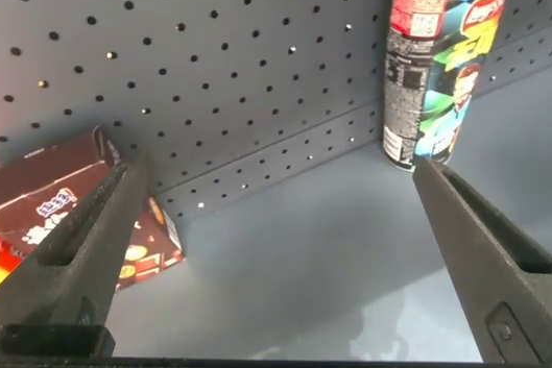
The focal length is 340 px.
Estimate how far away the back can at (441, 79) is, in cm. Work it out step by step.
Physical span ≈ 7.4 cm
Edges: (385, 72), (475, 84)
Span in pixels = √((475 - 385)² + (84 - 72)²) = 91 px
Depth = focal length × physical span / span in pixels = 340 × 7.4 / 91 = 27.6 cm
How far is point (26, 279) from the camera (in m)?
0.073
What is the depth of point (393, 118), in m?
0.311
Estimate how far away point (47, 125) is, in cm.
25.1
